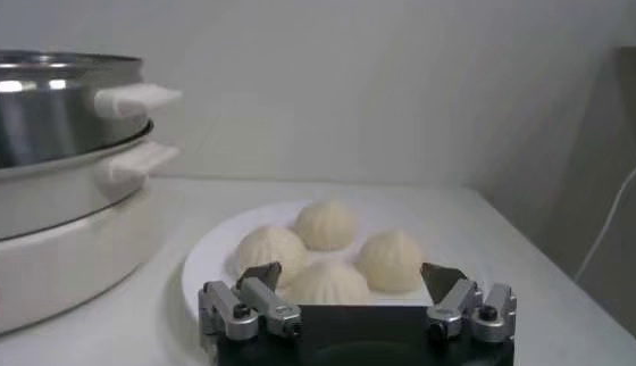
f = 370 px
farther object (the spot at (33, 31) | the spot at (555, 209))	the spot at (555, 209)
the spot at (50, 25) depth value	589 millimetres
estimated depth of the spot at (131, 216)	388 millimetres
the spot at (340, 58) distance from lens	606 millimetres
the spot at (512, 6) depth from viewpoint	575 millimetres
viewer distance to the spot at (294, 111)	639 millimetres
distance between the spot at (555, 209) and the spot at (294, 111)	544 millimetres
